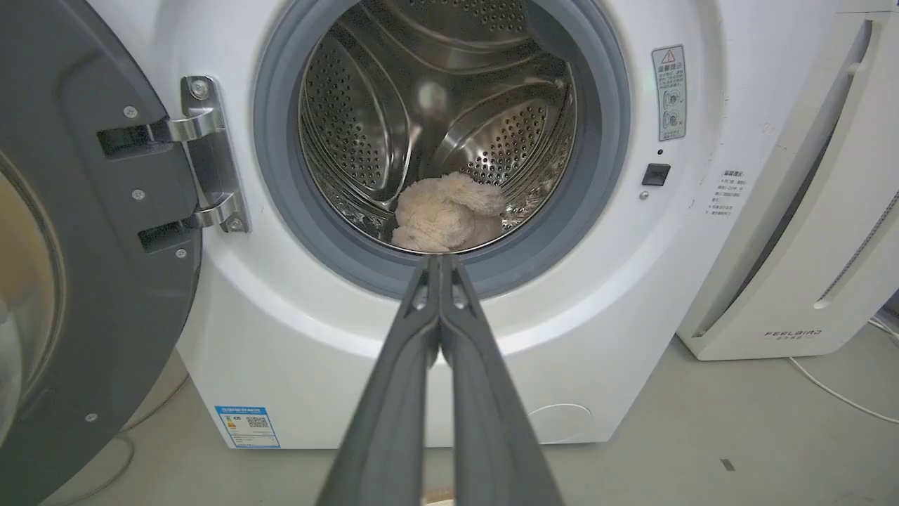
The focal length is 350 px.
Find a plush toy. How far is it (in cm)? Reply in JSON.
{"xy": [446, 213], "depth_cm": 48.3}
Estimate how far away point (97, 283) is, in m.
0.242
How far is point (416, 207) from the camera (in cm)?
49.1
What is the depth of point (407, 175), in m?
0.732
